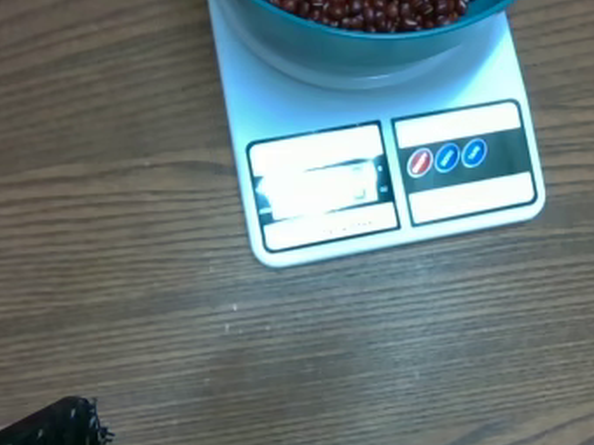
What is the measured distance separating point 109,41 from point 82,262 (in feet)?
0.394

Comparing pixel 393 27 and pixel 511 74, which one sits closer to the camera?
pixel 393 27

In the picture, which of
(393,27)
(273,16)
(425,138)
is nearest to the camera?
(273,16)

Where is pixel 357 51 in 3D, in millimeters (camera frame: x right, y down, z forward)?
(24, -67, 222)

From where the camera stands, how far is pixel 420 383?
282mm

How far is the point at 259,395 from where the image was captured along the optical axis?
0.286 m

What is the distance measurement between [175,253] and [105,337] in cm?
5.3

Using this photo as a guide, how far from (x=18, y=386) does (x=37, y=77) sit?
15.8 centimetres

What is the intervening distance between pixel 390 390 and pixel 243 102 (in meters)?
0.162

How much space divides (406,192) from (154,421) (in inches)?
6.57

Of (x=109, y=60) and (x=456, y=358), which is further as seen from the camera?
(x=109, y=60)

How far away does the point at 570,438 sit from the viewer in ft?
0.892

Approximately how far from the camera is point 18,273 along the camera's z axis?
303 millimetres

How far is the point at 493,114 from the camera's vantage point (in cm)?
28.2

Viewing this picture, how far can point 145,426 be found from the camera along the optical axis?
0.940ft

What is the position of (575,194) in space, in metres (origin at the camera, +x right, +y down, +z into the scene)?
(0.153, -0.016, 0.293)

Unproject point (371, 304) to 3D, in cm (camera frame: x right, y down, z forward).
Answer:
(3.9, 4.2, 29.0)

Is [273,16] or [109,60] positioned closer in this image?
[273,16]

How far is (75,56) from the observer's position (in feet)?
1.058

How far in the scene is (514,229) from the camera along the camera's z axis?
0.958 ft

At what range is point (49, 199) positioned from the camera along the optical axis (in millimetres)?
309

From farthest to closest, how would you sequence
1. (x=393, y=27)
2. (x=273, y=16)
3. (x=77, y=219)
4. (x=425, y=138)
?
(x=77, y=219)
(x=425, y=138)
(x=393, y=27)
(x=273, y=16)

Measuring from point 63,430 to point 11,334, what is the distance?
0.768ft
